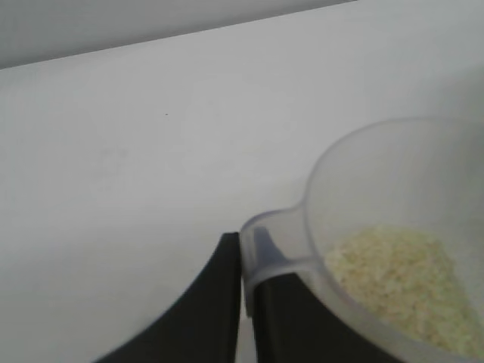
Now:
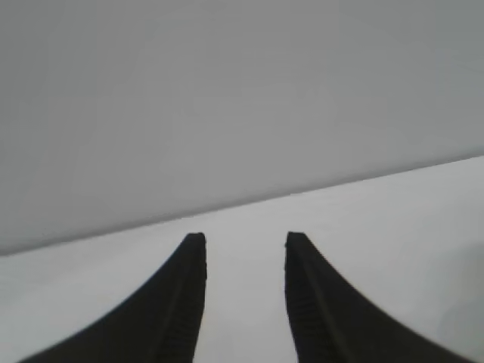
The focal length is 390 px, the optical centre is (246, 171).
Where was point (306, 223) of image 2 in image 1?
[224, 96]
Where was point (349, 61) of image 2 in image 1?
out of view
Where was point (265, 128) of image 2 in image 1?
out of view
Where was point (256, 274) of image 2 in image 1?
[131, 155]
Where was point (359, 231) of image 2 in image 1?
[295, 103]
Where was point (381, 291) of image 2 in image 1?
[308, 175]
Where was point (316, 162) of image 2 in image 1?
[256, 28]
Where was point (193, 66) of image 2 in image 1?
out of view
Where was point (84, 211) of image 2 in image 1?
out of view
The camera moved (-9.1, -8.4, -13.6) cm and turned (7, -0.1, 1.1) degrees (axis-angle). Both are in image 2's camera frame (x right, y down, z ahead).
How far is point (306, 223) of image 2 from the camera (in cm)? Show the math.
In image 1: (224, 96)
Lens distortion: small
With the camera's turn undone = (224, 96) rotated by (-7, 0.1, -1.1) degrees = (224, 145)
Parallax in x = 224 − 306 = -82 px
Pixels from centre = 224 − 246 = -22 px
Depth = (focal length × move right − pixels from centre × move ahead) / parallax = (390 × (-9.1) − (-22) × (-13.6)) / (-82) = (-3549 − 299.2) / (-82) = -3848.2 / (-82) = 46.9 cm
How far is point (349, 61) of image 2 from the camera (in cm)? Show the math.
In image 1: out of view, so can't triangulate
Depth ≈ 47.1 cm
